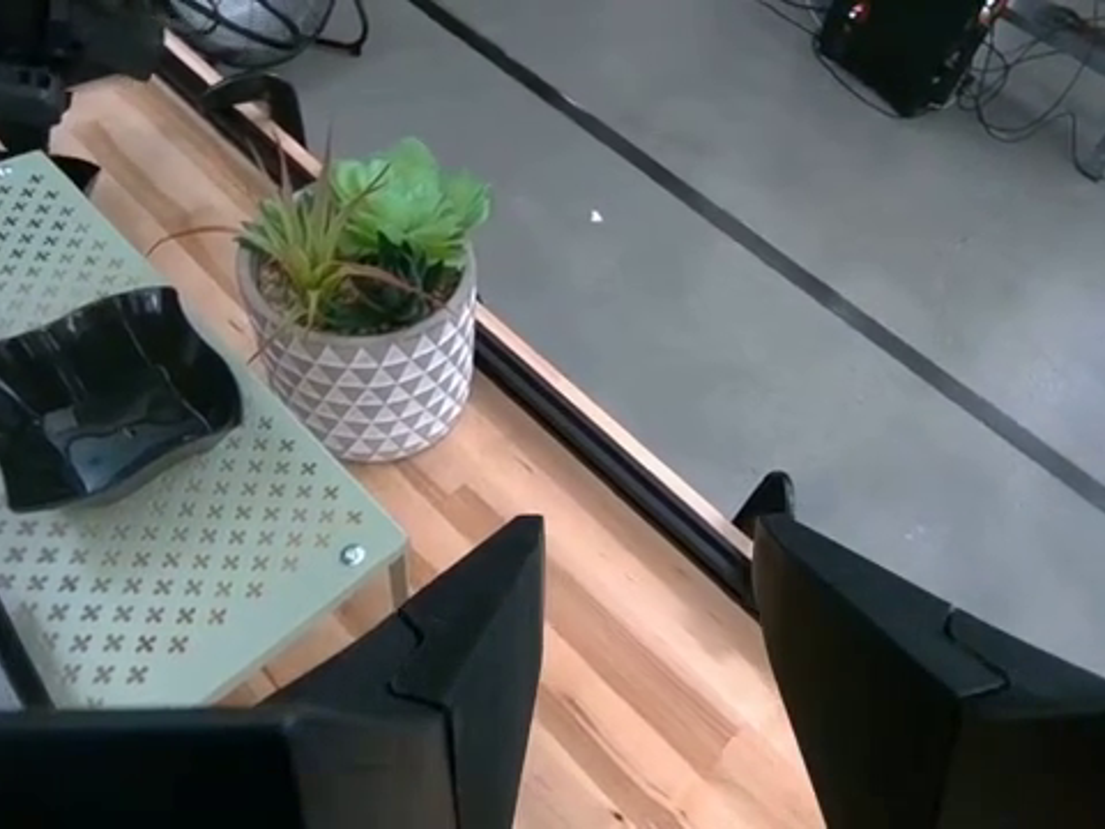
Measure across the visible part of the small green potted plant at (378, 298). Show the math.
Physical span ~ 12.3 cm
Edge pixels: (240, 284), (473, 309)
Span in pixels = sqrt((473 - 240)**2 + (309 - 284)**2) = 234 px
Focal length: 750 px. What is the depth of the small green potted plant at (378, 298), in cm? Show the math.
Distance = focal length * physical span / span in pixels = 750 * 12.3 / 234 = 39.4 cm
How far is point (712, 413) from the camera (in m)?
1.66
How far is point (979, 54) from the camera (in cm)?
253.3
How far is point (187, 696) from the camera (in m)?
0.27
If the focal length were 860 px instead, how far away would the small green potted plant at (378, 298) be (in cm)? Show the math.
Distance = focal length * physical span / span in pixels = 860 * 12.3 / 234 = 45.2 cm
